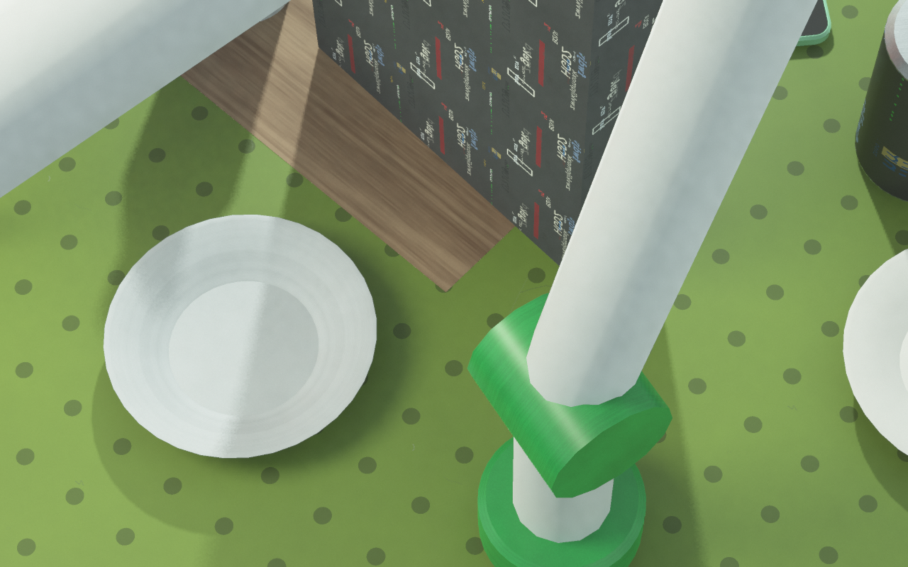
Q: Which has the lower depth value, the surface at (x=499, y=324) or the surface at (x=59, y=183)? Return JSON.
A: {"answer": "surface at (x=499, y=324)"}
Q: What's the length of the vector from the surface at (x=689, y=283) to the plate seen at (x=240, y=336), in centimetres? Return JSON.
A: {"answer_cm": 24.0}
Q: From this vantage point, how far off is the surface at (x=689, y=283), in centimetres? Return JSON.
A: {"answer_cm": 112.0}
